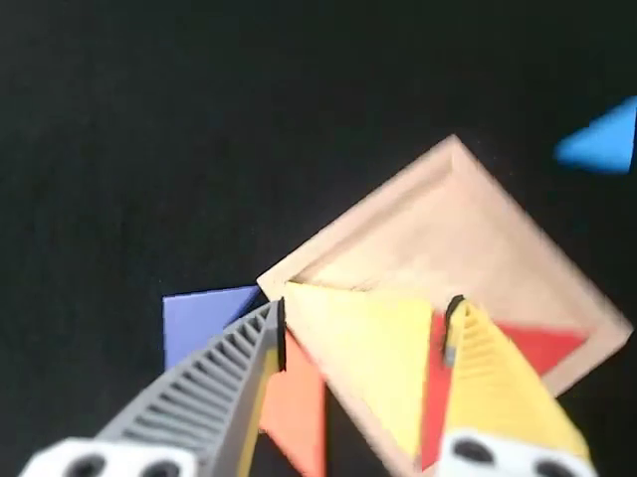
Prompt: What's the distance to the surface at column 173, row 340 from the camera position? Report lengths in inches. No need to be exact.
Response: ~9 in

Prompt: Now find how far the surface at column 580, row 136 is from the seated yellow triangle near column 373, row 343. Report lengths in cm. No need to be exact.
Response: ~15 cm

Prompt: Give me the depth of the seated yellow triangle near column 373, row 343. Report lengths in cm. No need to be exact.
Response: ~22 cm

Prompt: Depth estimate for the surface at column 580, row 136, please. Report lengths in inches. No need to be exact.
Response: ~9 in

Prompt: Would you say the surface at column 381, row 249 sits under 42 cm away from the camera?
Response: yes

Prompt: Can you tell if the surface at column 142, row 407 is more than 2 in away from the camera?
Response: yes

